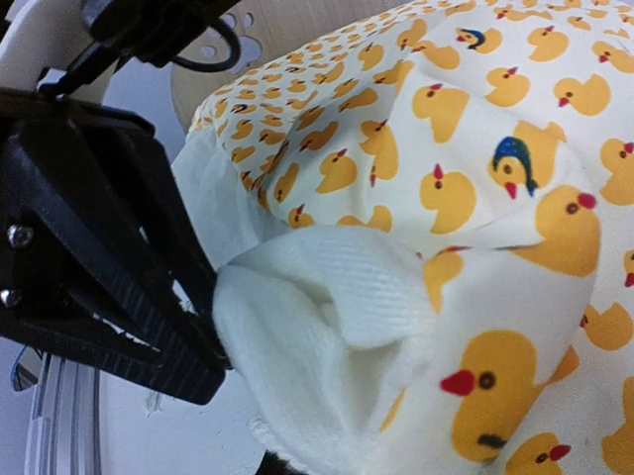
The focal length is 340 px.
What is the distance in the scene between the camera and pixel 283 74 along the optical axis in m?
0.26

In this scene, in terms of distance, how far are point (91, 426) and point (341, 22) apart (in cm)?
54.5

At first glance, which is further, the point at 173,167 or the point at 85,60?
the point at 173,167

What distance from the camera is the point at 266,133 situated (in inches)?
7.35

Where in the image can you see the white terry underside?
(318, 336)

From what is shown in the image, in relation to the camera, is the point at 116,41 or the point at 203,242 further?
the point at 203,242

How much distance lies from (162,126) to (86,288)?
0.49m

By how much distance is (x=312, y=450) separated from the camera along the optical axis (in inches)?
2.19

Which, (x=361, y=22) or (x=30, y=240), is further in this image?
(x=361, y=22)

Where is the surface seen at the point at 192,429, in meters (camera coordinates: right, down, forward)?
(-0.084, 0.136, 0.206)

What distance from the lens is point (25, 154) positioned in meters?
0.06

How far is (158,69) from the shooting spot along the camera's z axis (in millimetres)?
457

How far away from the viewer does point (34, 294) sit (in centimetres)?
7.5

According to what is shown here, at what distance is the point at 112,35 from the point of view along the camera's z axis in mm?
65

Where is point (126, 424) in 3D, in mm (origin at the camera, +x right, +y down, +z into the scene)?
(-150, 151, 221)

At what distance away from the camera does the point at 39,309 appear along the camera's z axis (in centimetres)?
7.6

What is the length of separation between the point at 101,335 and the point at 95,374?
0.883 ft

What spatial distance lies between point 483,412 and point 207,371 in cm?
5.9
